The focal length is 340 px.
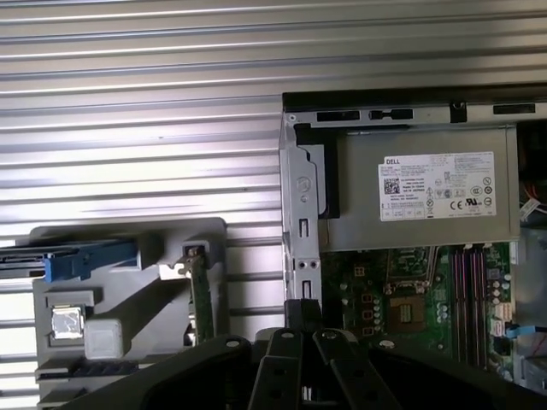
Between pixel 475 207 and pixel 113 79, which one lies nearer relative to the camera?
pixel 475 207

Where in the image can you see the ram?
(120, 370)

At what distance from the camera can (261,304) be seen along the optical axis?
380 mm

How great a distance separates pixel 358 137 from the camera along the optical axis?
221 mm

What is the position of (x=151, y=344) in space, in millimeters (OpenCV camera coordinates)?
(-136, 151, 373)

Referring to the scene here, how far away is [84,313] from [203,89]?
0.279 metres

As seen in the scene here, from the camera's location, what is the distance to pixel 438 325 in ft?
1.208

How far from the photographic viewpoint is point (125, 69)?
0.374 m

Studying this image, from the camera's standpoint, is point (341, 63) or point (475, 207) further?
point (341, 63)

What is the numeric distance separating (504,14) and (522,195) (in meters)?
0.198

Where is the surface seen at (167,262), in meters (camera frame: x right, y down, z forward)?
(-0.117, 0.060, 0.373)

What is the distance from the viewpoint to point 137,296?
29.7cm

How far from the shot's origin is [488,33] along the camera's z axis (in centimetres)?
36.6

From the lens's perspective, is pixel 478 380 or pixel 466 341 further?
pixel 466 341

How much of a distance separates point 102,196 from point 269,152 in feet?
0.640

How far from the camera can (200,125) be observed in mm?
375

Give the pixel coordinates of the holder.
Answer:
(129,235)

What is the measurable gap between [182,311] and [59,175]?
20.7 centimetres

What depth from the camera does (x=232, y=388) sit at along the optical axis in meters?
0.107
